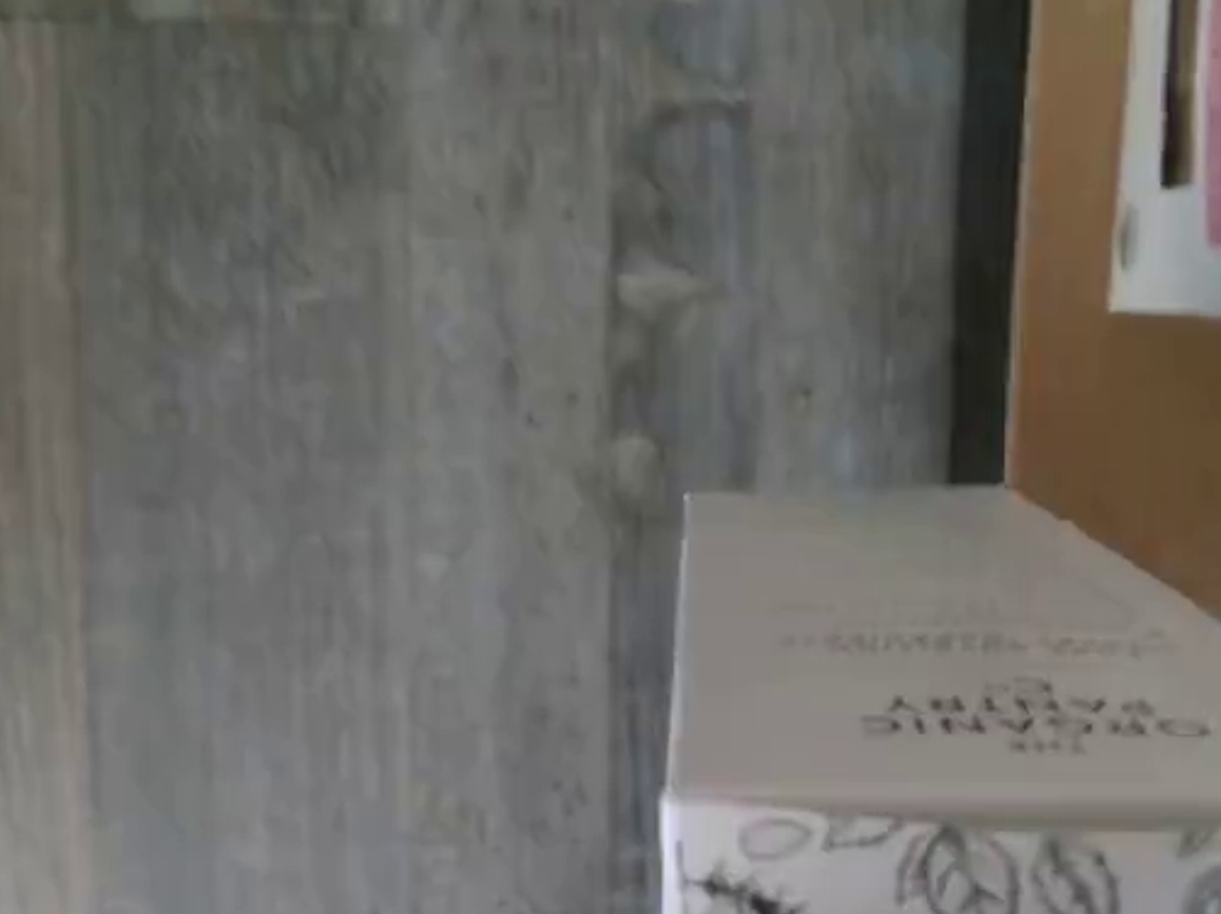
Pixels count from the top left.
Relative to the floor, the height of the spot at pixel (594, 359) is 0.000 meters.
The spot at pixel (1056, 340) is 0.069 meters above the floor.
